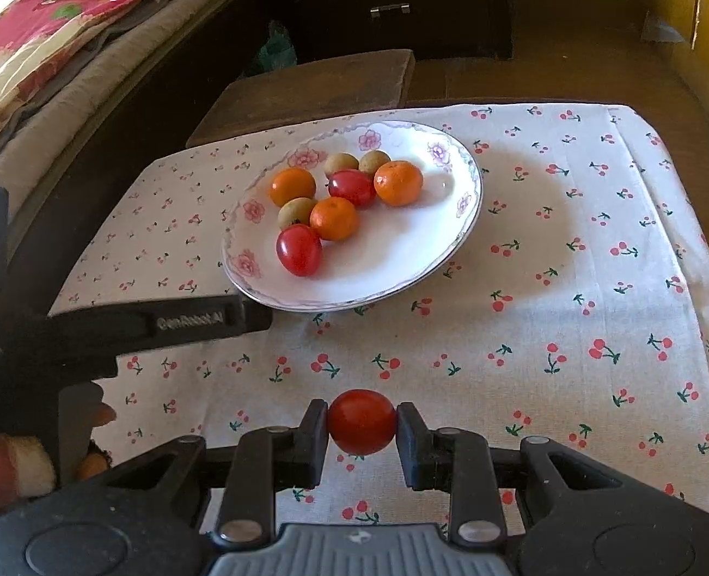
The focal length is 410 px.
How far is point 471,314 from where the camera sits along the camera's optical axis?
22.8 cm

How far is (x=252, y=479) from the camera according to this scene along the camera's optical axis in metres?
0.070

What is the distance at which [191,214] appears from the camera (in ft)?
1.221

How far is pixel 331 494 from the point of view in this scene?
0.630ft

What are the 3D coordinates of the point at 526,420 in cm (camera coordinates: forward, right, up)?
(18.6, 8.8, -6.6)

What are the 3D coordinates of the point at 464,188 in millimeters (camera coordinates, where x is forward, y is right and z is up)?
(253, 71, 66)

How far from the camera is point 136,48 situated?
47.0 centimetres

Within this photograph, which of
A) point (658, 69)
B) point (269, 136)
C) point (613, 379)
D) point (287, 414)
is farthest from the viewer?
point (658, 69)

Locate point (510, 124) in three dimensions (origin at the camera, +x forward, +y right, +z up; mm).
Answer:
(315, 134, 144)

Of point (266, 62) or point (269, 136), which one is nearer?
point (269, 136)

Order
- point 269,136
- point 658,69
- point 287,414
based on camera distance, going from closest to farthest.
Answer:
point 287,414 → point 269,136 → point 658,69

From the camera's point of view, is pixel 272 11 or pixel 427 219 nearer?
pixel 427 219

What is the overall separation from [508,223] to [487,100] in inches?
24.68

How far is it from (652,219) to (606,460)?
0.170 meters

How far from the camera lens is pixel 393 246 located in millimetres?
268

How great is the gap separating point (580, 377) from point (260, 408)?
18.4 centimetres

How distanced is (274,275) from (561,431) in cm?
20.4

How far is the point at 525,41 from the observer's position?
866mm

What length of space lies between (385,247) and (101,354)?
190 mm

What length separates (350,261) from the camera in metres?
0.270

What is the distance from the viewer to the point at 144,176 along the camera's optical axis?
1.510 feet

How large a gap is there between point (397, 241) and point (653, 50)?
3.748 ft

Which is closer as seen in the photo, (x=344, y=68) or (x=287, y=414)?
(x=287, y=414)
